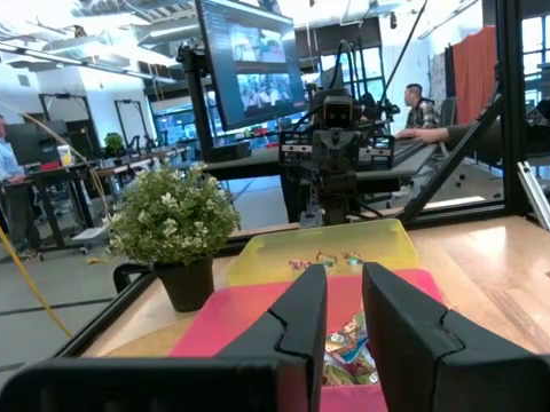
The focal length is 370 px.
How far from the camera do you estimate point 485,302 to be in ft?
1.471

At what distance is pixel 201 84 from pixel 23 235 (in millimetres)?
3569

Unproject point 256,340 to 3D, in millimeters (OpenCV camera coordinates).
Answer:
(-3, 23, 62)

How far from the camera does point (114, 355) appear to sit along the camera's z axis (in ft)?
1.642

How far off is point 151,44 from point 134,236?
510.7 centimetres

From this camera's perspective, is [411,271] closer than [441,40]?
Yes

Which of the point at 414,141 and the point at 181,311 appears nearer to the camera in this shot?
the point at 181,311

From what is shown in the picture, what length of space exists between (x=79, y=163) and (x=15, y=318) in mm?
1680

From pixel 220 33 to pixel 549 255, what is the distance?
109.2 centimetres

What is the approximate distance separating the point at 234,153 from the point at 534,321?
1.089m

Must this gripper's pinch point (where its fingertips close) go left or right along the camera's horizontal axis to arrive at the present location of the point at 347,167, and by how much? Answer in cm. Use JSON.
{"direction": "right", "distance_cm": 9.3}

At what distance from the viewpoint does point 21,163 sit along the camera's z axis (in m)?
3.843

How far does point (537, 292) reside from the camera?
447 millimetres

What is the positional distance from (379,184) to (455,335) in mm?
1038

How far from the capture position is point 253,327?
0.068 metres

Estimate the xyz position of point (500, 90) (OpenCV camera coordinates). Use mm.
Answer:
(428, -219, 668)

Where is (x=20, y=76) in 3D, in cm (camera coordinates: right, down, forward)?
(-303.2, -155.5, 469.0)

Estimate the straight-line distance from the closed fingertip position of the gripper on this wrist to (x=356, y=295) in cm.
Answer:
35.1

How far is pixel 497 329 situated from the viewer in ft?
1.295

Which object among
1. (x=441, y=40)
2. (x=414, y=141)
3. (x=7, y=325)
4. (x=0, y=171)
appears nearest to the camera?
(x=414, y=141)

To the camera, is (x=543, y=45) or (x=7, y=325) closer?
(x=7, y=325)

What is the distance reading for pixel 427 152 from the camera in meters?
1.218

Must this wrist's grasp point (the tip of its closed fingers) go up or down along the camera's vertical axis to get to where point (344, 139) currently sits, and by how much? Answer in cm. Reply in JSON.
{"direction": "up", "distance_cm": 12.2}

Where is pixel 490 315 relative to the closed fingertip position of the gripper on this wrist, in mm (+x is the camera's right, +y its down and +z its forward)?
(241, 112, 314)

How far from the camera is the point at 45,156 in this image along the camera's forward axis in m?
3.925

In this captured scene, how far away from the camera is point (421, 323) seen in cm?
6.6

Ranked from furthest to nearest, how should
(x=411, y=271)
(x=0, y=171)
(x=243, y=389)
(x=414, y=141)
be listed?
1. (x=0, y=171)
2. (x=414, y=141)
3. (x=411, y=271)
4. (x=243, y=389)
